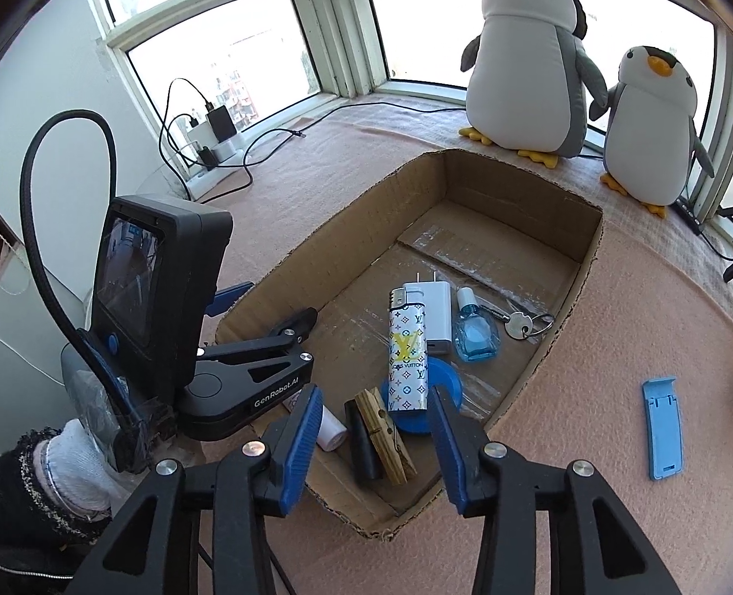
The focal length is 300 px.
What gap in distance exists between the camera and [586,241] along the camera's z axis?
0.641ft

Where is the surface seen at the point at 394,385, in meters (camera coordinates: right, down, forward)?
(0.016, 0.050, 0.165)

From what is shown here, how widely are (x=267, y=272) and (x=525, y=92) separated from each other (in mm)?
371

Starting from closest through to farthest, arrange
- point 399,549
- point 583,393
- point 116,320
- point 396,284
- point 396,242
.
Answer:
point 116,320 → point 399,549 → point 583,393 → point 396,284 → point 396,242

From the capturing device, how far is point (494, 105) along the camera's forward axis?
311 millimetres

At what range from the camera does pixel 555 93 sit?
24.7 cm

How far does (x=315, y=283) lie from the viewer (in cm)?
23.2

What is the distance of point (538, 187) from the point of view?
0.679 feet

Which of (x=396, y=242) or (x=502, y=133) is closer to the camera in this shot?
(x=396, y=242)

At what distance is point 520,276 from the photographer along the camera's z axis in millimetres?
220

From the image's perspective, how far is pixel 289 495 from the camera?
0.210ft

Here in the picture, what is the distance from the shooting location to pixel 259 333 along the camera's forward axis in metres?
0.213

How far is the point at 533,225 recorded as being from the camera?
23.4 cm

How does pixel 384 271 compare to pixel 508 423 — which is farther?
pixel 384 271

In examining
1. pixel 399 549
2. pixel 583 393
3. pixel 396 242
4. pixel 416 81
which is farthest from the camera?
pixel 416 81

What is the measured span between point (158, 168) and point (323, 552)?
570 millimetres

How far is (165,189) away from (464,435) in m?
0.570

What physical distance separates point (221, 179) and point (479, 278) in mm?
462

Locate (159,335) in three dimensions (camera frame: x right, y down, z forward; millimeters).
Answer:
(-77, 13, 93)

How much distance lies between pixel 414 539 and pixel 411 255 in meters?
0.219

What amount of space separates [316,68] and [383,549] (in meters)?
0.814

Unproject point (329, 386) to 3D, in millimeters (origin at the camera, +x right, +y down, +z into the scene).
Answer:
(-26, 62, 204)

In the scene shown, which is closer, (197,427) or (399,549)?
(197,427)
